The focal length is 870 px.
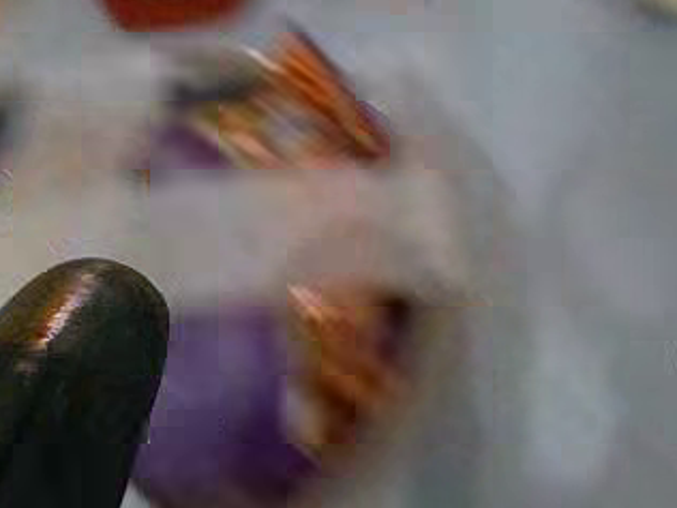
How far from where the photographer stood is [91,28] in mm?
302

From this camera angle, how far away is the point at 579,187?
0.200 meters

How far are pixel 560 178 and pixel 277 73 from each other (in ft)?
0.236

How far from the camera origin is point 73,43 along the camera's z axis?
0.297 m

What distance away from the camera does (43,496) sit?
70 mm

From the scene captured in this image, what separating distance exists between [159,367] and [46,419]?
1.15 inches

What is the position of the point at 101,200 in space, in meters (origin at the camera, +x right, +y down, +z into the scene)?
(-0.050, -0.011, 0.185)

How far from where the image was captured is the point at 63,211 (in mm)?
184

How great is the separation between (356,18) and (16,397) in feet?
0.746

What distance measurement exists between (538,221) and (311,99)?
0.192 feet

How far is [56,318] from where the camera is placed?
0.082 metres

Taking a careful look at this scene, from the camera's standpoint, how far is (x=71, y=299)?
0.085m

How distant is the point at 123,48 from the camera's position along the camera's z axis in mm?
288

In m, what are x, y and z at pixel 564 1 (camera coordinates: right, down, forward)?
(0.069, -0.077, 0.264)

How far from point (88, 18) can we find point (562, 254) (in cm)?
20.4

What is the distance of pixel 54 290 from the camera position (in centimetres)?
8.8

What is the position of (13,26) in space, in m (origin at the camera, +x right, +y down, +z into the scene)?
(-0.117, -0.082, 0.313)
